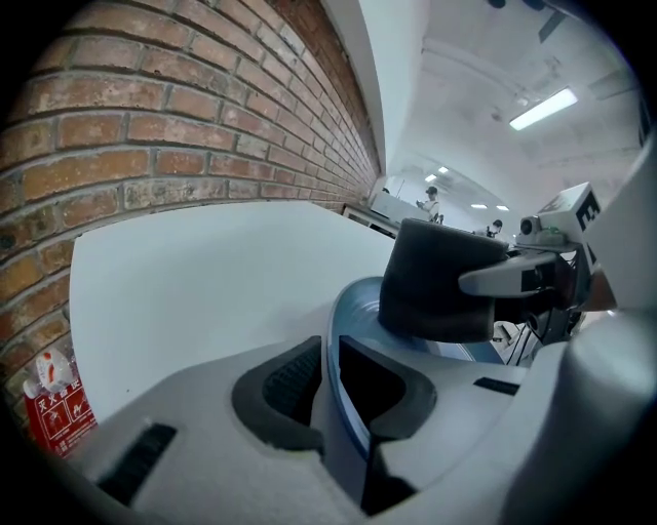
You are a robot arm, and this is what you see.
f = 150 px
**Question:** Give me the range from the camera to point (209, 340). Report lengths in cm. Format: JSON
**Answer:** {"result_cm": 10.2}

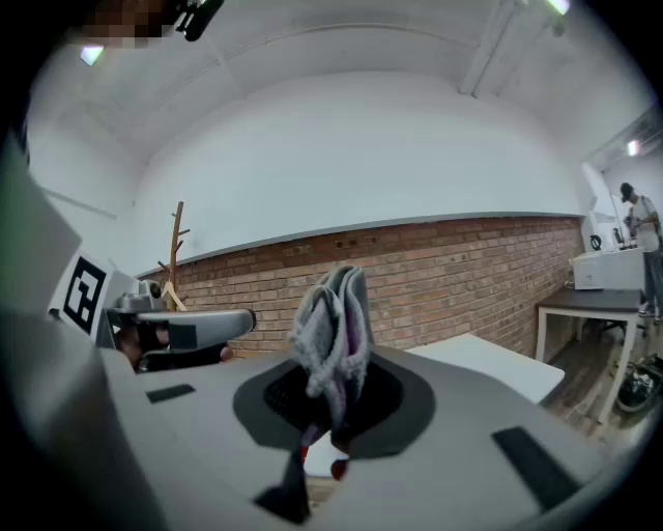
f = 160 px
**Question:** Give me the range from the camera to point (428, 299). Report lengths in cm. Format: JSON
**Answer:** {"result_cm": 78.7}

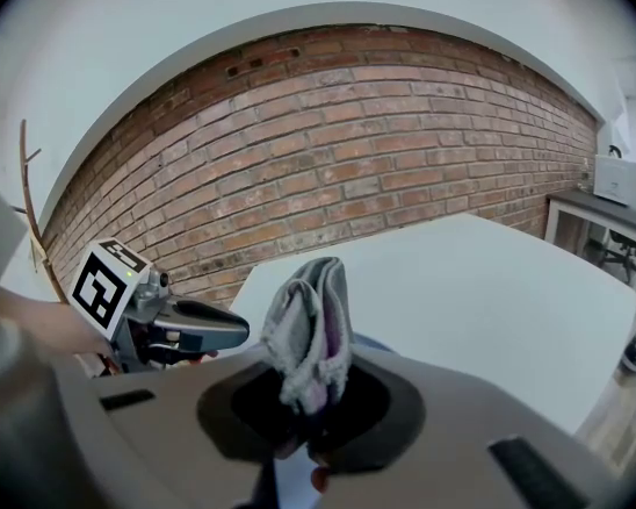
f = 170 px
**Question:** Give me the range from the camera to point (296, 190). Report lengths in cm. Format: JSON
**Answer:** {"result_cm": 51.1}

